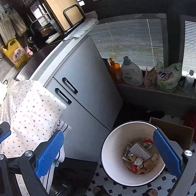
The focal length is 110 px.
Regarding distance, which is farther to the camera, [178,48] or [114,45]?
[114,45]

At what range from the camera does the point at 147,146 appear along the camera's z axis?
493 mm

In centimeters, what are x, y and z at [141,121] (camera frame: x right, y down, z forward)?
(15.4, 8.6, 37.9)

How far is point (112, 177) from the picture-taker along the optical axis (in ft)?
1.05

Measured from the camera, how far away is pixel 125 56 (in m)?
0.72

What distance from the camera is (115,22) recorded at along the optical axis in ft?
1.92

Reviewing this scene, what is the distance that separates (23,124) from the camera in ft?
1.17

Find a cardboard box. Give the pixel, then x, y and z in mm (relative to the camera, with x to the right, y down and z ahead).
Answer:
[173, 131], at (479, 222, 597)

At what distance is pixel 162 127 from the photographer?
62.2cm

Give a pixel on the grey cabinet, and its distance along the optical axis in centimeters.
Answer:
[85,89], 66.0 centimeters

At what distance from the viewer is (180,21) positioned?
1.187ft

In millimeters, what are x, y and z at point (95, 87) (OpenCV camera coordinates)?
(-15, -70, 733)

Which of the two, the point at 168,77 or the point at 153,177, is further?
the point at 168,77

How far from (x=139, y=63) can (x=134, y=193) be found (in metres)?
1.10

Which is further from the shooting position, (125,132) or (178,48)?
(178,48)

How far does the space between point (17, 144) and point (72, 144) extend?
1.200ft

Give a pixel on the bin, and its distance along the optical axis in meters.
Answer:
(113, 163), 0.410 meters

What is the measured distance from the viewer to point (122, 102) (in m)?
1.13

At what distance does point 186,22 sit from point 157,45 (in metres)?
0.25

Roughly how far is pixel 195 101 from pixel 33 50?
4.075 ft
